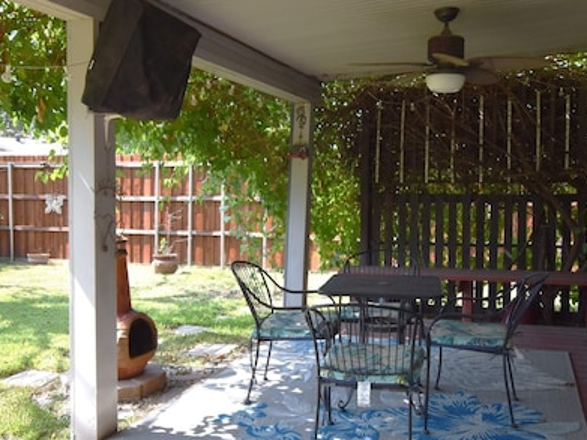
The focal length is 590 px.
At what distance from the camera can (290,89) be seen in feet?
17.7

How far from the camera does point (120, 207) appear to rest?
9422 millimetres

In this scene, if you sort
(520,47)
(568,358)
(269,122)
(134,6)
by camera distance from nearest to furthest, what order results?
(134,6), (568,358), (520,47), (269,122)

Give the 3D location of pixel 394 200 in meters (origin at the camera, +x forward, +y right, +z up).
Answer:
(6.18, 1.06, 0.21)

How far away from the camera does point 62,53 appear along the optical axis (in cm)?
377

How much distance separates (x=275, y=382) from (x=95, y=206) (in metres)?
1.71

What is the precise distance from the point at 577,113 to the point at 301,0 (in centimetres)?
332

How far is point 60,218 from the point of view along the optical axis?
995cm

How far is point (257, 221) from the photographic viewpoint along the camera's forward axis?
273 inches

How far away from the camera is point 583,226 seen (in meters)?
5.52

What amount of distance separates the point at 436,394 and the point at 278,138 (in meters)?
3.30

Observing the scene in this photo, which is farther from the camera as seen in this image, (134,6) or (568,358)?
(568,358)

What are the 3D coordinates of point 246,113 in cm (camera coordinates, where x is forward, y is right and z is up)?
(578, -45, 104)

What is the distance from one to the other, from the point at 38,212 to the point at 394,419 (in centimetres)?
835

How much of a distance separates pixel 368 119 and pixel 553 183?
1968 millimetres

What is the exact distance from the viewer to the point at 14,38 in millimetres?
3544

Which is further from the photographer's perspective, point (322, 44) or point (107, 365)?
point (322, 44)

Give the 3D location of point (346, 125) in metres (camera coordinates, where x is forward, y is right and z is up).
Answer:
(6.40, 0.58, 1.03)

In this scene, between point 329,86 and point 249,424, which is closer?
point 249,424

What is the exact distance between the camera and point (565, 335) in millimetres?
4937

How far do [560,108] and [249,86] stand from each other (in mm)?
3007

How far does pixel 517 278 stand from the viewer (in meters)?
5.08

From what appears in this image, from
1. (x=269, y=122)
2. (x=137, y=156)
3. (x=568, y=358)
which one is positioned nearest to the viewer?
(x=568, y=358)
